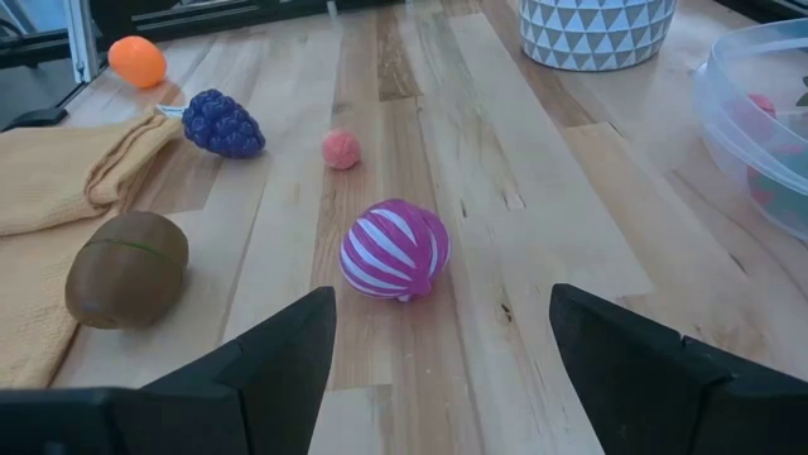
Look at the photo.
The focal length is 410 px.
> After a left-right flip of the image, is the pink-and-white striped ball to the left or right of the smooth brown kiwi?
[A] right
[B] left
[B] left
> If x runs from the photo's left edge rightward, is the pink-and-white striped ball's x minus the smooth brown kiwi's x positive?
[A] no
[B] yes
[B] yes
